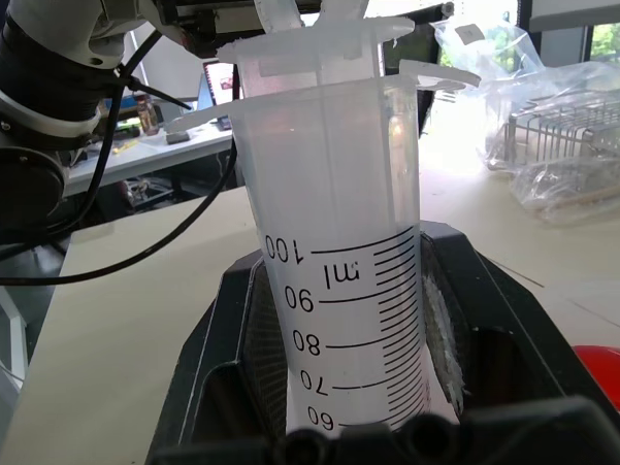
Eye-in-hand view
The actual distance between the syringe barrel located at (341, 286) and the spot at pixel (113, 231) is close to 57.2 cm.
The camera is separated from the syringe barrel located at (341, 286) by 7.3 cm.
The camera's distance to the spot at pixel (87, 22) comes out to 19.7 cm.
